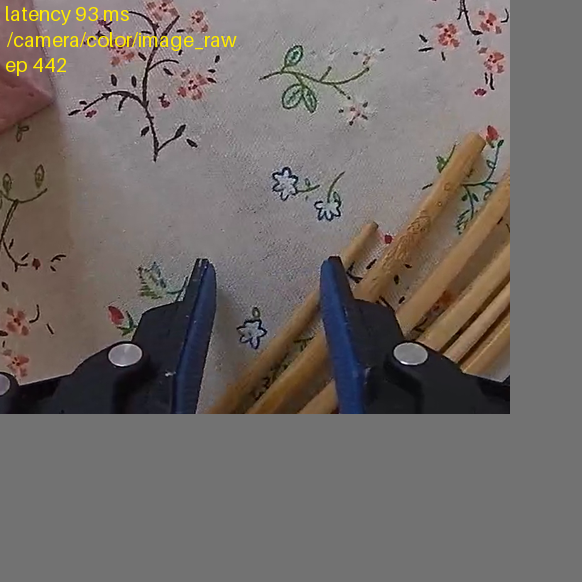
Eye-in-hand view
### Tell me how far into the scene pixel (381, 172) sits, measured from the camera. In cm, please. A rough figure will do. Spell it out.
Thirteen centimetres

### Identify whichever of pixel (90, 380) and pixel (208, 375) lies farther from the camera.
Pixel (208, 375)

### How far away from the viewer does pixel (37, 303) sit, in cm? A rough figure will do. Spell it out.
Fourteen centimetres

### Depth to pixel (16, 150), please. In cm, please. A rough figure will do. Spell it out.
Fourteen centimetres

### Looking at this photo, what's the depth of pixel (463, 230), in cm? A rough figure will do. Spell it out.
Thirteen centimetres

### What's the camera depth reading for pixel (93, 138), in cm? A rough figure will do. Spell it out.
Fourteen centimetres

